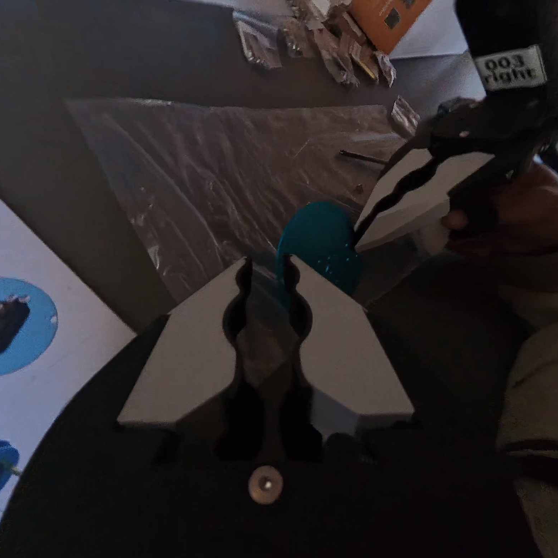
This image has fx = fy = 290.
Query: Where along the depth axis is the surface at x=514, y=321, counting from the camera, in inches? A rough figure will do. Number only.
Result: 12
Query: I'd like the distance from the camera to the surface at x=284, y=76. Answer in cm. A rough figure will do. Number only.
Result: 26
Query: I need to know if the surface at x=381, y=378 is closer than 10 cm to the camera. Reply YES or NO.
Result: YES
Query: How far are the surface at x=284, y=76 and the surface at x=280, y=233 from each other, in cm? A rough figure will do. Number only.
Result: 16
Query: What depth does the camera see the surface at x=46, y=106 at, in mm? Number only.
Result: 150
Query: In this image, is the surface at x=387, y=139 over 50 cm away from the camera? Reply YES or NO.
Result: NO
